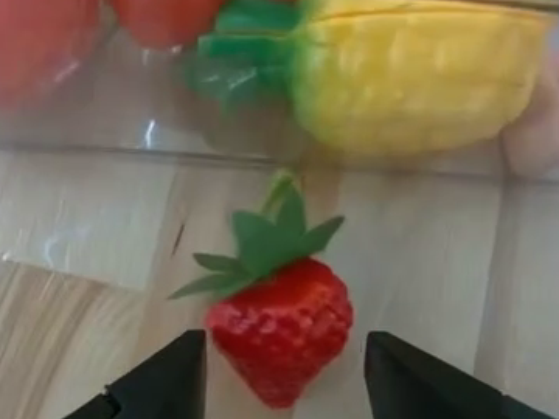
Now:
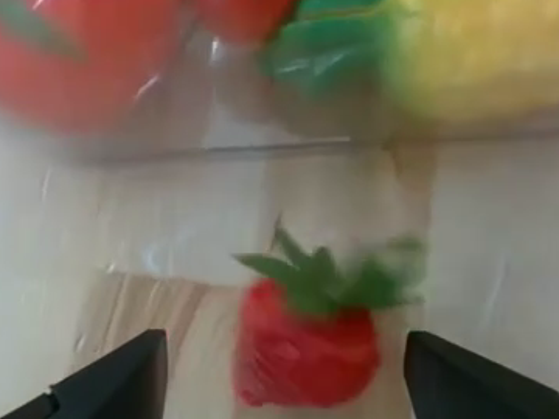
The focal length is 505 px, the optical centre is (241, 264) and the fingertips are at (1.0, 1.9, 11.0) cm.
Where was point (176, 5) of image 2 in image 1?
out of view
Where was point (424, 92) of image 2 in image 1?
[325, 119]
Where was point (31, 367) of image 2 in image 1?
out of view
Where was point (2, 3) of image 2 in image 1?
out of view
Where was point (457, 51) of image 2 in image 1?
[355, 85]
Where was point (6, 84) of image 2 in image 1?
out of view
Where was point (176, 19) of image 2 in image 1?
[99, 12]
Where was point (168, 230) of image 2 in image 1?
[70, 224]
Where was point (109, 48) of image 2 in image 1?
[15, 29]
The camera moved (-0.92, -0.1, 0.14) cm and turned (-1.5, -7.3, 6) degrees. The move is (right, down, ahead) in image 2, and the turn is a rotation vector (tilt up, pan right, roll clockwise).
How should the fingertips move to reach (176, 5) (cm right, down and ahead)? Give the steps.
In image 1: out of view, so can't triangulate
Estimated depth: about 10.5 cm
Right of the camera = (x - centre x) * depth / focal length = (176 - 241) * 10.5 / 505 = -1.4 cm
Down from the camera = (y - centre y) * depth / focal length = (5 - 264) * 10.5 / 505 = -5.4 cm
Offset = (right, down, depth) - fingertips = (-1.4, -5.4, 10.5) - (1.0, 1.9, 11.0) = (-2.4, -7.3, -0.5) cm
Between the fingers? no
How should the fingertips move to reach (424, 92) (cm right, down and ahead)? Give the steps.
In image 1: (325, 119)
Lens distortion: small
Without the rotation = (325, 119) rotated by (1.5, 7.3, -6) degrees = (377, 89)
Disparity in x = 377 - 424 = -47 px
Pixels from centre = 377 - 241 = 136 px
Depth = (focal length * move right - pixels from centre * move ahead) / disparity = (505 * (-0.92) - 136 * 0.14) / (-47) = (-464.6 - 19.04) / (-47) = -483.64 / (-47) = 10.3 cm
Right of the camera = (x - centre x) * depth / focal length = (424 - 241) * 10.3 / 505 = 3.7 cm
Down from the camera = (y - centre y) * depth / focal length = (92 - 264) * 10.3 / 505 = -3.5 cm
Offset = (right, down, depth) - fingertips = (3.7, -3.5, 10.3) - (1.0, 1.9, 11.0) = (2.7, -5.4, -0.7) cm
Between the fingers? no
